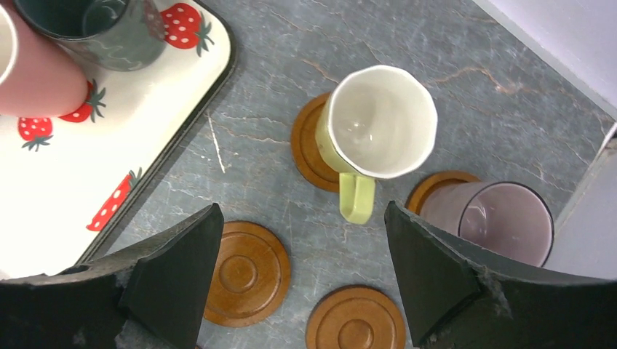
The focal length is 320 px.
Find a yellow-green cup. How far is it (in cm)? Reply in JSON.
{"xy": [375, 131], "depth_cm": 32.2}
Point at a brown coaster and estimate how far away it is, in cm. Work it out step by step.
Pixel: (251, 278)
Opposite edges: (240, 326), (263, 227)
Size in pixels = √((263 − 240)² + (326 − 227)²) = 102 px
Actual size ≈ 10.5 cm
Depth = focal length × actual size / size in pixels = 320 × 10.5 / 102 = 32.9 cm
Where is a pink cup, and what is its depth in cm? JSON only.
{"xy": [44, 83], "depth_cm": 24.9}
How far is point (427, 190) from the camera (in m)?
0.347
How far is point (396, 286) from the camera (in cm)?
35.2
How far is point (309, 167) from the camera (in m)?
0.334
